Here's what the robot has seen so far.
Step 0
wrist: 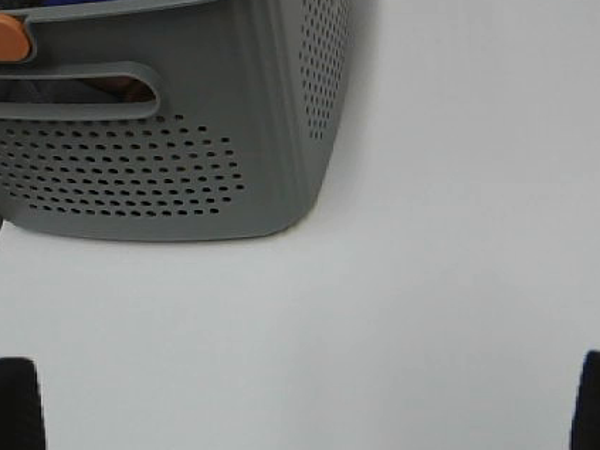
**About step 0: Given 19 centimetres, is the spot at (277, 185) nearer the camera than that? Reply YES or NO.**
NO.

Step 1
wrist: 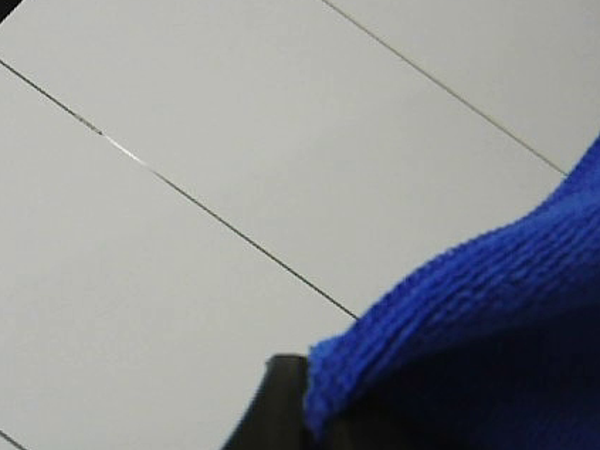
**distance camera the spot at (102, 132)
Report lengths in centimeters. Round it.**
Roughly 99 centimetres.

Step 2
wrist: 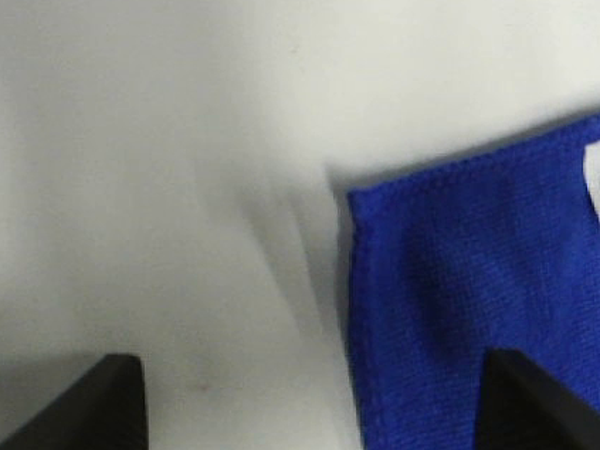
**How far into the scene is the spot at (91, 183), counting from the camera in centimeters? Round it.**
Roughly 12 centimetres.

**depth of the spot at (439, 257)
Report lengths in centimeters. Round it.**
Roughly 14 centimetres.

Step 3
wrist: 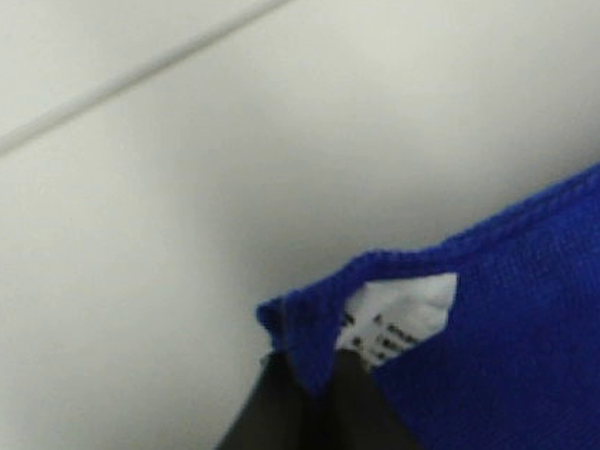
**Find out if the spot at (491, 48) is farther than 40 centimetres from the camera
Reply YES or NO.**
NO.

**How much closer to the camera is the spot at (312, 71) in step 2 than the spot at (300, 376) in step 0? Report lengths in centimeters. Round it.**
27 centimetres.

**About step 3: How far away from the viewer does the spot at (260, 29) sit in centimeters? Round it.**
Roughly 23 centimetres.

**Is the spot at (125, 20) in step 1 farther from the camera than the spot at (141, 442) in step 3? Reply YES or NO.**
YES.

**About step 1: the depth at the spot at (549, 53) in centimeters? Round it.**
Roughly 115 centimetres.

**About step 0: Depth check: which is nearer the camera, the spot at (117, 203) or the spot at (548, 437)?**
The spot at (548, 437).

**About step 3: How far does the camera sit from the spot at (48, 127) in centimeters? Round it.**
Roughly 22 centimetres.

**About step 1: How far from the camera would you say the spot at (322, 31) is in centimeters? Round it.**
Roughly 109 centimetres.

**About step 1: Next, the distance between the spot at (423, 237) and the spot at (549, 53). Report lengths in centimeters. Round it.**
Roughly 39 centimetres.

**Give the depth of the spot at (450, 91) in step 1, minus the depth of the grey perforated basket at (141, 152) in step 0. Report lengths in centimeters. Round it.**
71 centimetres.

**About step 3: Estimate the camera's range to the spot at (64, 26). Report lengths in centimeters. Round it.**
Roughly 23 centimetres.

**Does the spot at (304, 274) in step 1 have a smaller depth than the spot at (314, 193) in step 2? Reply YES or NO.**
NO.

